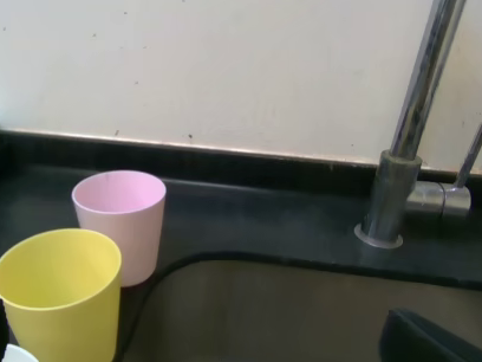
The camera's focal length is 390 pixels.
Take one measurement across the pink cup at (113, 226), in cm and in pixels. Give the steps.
Actual span ≈ 6.7 cm
Edge pixels: (79, 222), (160, 232)
Span in pixels = √((160 − 79)² + (232 − 222)²) = 82 px
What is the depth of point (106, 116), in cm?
50.6
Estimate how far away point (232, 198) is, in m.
0.484
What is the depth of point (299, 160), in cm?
48.3
